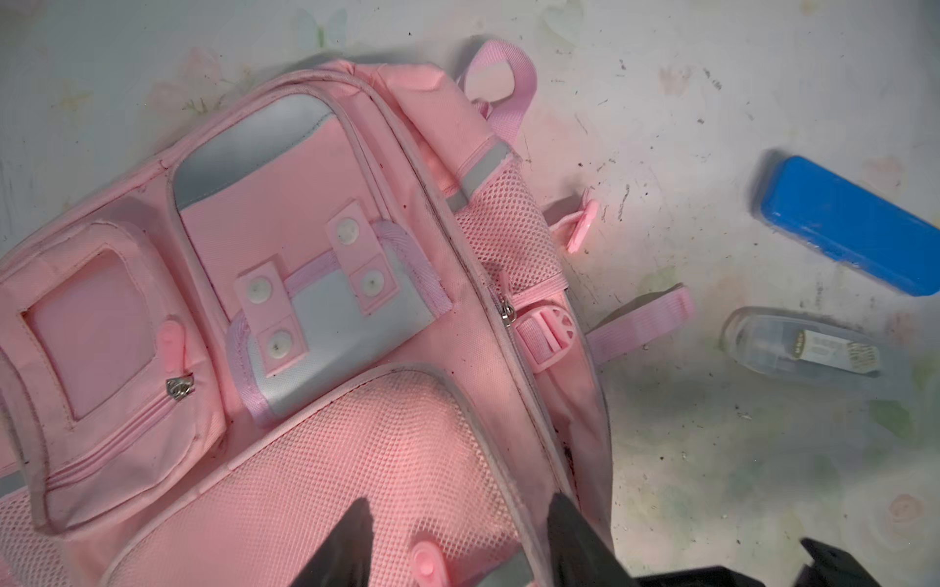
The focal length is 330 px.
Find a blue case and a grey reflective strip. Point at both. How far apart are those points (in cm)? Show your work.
Blue case: at (834, 227), depth: about 26.0 cm
Grey reflective strip: at (275, 129), depth: about 20.1 cm
Gap in the image plane: about 41.1 cm
Depth gap = 26.0 - 20.1 = 5.9 cm
Straight-line distance = sqrt(gap in the image plane^2 + depth gap^2) = sqrt(41.1^2 + 5.9^2) = 41.5 cm
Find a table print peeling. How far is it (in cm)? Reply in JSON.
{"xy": [752, 461], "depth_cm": 27.4}
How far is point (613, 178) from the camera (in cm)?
27.0
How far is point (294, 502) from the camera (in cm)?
15.4
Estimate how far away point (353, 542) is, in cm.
7.6
